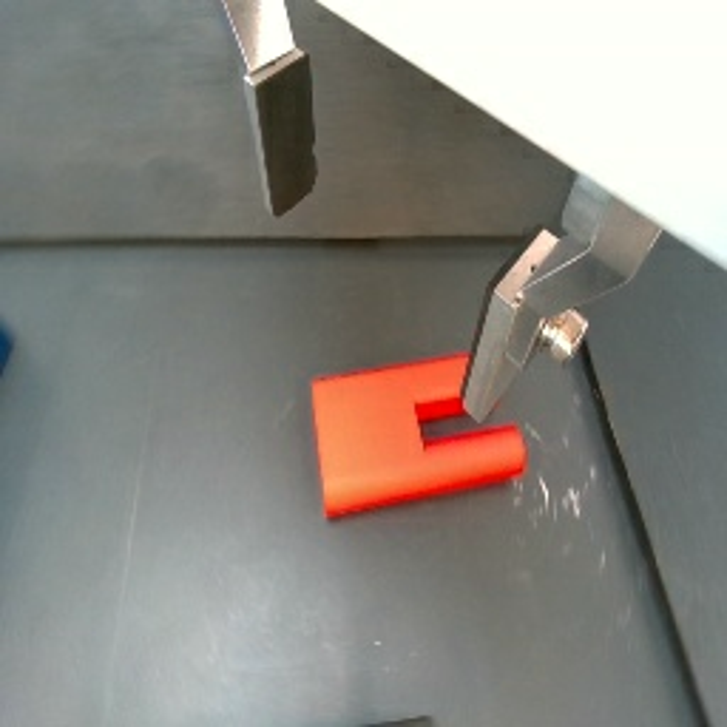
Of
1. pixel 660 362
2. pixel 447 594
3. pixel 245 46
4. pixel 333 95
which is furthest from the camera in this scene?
pixel 333 95

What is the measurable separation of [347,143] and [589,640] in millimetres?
238

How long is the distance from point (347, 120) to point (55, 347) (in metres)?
0.199

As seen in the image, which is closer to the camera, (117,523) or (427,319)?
(117,523)

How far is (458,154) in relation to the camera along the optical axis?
27.8cm

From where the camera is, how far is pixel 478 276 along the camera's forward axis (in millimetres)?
288

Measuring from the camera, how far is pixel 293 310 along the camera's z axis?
0.270 metres

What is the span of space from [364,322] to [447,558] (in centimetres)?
11.2

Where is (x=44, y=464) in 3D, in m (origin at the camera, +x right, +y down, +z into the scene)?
(-0.159, 0.039, 0.224)

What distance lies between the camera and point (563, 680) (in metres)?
0.194

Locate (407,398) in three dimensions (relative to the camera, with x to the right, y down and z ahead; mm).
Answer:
(27, 14, 226)

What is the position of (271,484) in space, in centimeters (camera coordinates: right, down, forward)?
(-4.3, 4.6, 22.5)

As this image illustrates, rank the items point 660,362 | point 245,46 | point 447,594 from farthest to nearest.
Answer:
point 660,362, point 447,594, point 245,46

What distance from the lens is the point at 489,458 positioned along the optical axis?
0.705 feet

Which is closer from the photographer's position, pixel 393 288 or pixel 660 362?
pixel 660 362

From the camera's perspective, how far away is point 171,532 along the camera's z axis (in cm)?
21.3

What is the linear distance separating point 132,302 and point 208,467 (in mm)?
100

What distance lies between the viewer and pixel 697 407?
0.692 feet

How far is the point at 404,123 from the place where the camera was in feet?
0.893

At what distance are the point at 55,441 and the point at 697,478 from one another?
316mm

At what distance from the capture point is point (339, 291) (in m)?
0.278

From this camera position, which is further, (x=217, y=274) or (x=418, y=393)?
(x=217, y=274)

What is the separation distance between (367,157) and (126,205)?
15.3 centimetres
